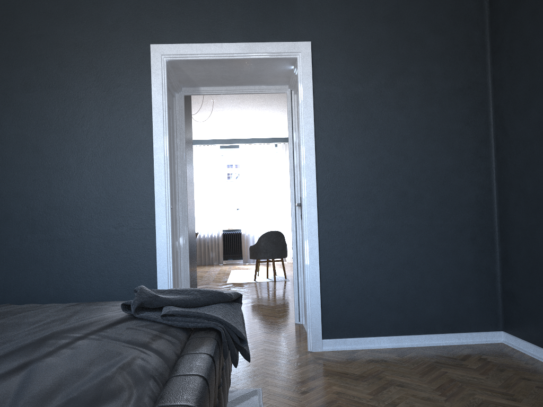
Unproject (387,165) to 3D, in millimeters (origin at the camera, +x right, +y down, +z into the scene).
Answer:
(868, -343, 3505)

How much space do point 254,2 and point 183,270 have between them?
2347mm

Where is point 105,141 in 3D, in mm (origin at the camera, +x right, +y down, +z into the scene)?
(-1204, -503, 3415)

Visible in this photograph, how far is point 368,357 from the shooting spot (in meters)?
3.23

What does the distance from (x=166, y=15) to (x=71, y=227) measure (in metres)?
1.70

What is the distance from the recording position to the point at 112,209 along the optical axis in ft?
11.2

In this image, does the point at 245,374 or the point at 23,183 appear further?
the point at 23,183

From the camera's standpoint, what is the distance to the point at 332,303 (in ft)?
11.4

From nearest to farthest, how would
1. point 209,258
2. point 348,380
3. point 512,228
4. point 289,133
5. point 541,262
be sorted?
point 348,380, point 541,262, point 512,228, point 289,133, point 209,258

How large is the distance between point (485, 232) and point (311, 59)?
1839mm

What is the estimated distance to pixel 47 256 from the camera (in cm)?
338

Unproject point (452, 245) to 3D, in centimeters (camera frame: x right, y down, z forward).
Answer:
(135, 26, 351)

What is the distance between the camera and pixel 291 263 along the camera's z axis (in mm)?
10636

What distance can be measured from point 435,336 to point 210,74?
9.07ft

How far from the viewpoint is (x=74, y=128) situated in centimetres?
341

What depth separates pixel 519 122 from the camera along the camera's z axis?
10.5 feet

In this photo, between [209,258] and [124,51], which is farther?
[209,258]

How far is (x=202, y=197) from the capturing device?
10903 mm

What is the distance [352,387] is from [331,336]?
792 millimetres

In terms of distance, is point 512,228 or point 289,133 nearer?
point 512,228

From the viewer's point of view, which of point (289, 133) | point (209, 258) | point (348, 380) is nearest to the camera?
point (348, 380)

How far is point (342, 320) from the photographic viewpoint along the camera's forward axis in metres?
3.46

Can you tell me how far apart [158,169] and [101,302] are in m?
1.39
